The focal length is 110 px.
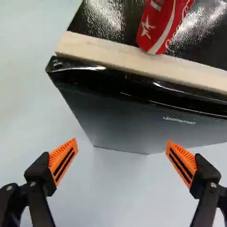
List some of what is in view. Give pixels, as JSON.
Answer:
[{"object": "fridge", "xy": [132, 120]}, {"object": "pale wooden strip", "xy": [109, 52]}]

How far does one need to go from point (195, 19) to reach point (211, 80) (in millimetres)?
192

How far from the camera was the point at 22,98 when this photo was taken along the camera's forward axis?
1007 millimetres

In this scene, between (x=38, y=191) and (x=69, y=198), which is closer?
(x=38, y=191)

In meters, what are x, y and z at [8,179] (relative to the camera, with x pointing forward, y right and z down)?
(0.771, -0.701, 0.443)

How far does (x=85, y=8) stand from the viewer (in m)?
0.253

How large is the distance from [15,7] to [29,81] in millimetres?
1194

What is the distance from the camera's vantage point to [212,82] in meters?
0.187

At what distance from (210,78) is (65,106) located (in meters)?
1.023

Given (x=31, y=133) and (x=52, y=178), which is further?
(x=31, y=133)

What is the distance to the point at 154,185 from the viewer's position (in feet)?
2.693

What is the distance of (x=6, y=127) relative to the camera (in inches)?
35.57

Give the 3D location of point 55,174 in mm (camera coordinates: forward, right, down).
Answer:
(125, -63, 67)

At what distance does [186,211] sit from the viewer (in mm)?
763

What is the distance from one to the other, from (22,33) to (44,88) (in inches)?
30.16

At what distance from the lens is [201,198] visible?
83 mm

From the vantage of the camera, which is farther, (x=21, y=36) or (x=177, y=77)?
(x=21, y=36)

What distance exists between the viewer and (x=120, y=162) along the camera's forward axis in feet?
2.852
